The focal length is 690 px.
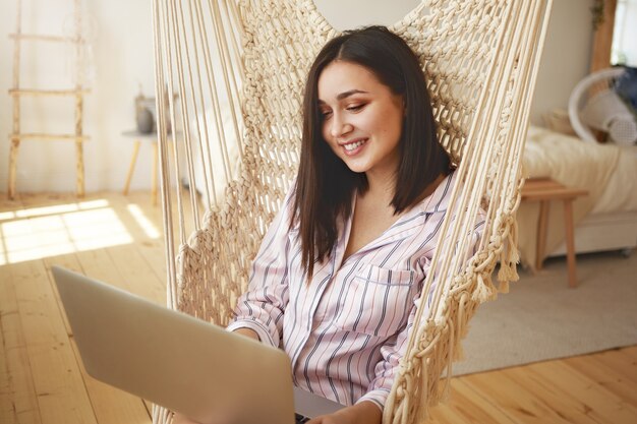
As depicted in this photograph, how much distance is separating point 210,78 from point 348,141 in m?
0.42

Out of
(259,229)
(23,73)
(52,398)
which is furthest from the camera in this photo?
(23,73)

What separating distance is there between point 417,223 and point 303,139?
282mm

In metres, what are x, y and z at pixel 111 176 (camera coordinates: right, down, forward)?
(-1.35, -0.23, 4.51)

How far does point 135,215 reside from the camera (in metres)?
3.96

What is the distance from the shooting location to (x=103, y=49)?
4.30 m

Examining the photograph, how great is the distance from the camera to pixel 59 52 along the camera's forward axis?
4.20m

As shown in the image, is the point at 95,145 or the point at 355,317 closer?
the point at 355,317

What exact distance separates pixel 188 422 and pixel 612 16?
4935 mm

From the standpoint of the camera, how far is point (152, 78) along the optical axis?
175 inches

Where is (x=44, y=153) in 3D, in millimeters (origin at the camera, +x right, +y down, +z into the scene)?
(-1706, -367, 4312)

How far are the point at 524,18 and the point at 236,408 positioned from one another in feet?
2.37

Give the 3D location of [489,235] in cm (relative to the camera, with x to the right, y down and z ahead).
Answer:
(28, 4, 115)

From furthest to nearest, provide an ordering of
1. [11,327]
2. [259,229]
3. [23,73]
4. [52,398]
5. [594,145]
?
1. [23,73]
2. [594,145]
3. [11,327]
4. [52,398]
5. [259,229]

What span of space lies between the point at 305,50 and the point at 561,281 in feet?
6.82

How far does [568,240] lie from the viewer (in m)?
3.11

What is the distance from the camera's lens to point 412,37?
55.2 inches

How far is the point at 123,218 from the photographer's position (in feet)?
12.8

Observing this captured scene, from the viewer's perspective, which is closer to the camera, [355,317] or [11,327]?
[355,317]

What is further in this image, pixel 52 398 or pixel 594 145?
pixel 594 145

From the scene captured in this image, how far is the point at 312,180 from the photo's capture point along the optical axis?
4.43 feet

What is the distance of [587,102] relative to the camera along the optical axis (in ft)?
16.3

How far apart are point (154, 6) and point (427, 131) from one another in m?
0.61
